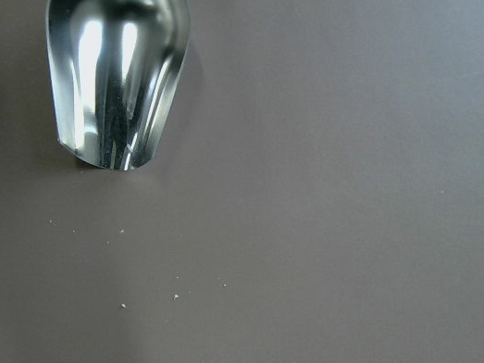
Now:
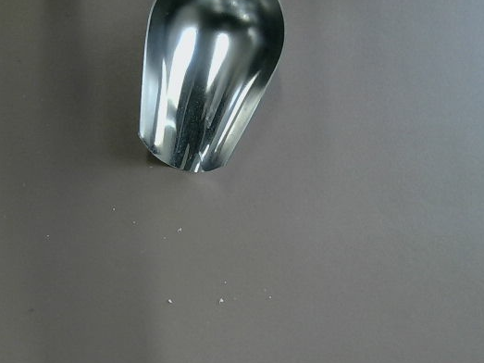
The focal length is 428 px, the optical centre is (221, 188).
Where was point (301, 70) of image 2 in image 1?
[219, 49]
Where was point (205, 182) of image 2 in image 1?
[139, 179]
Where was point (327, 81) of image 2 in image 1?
[247, 56]
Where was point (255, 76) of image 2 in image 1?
[169, 61]
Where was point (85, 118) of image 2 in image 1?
[4, 132]
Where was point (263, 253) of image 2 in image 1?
[210, 240]
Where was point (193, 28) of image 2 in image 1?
[97, 21]
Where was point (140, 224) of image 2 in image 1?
[79, 232]
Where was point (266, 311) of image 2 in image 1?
[224, 298]
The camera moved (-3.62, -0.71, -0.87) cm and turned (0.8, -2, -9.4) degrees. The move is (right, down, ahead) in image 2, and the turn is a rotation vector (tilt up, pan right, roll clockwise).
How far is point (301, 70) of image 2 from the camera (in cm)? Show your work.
In image 1: (219, 49)
Lens distortion: small
With the camera's turn undone = (219, 49) rotated by (-0.8, 2, 9.4) degrees = (256, 58)
Parallax in x = 256 - 301 = -45 px
Pixels from centre = 256 - 221 = 35 px
Depth = (focal length * move right - pixels from centre * move ahead) / parallax = (428 * (-3.62) - 35 * (-0.87)) / (-45) = (-1549.36 - (-30.45)) / (-45) = -1518.91 / (-45) = 33.8 cm
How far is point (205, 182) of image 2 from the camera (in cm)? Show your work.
In image 1: (139, 179)
Lens distortion: small
With the camera's turn undone = (139, 179) rotated by (-0.8, 2, 9.4) degrees = (156, 173)
Parallax in x = 156 - 205 = -49 px
Pixels from centre = 156 - 221 = -65 px
Depth = (focal length * move right - pixels from centre * move ahead) / parallax = (428 * (-3.62) - (-65) * (-0.87)) / (-49) = (-1549.36 - 56.55) / (-49) = -1605.91 / (-49) = 32.8 cm
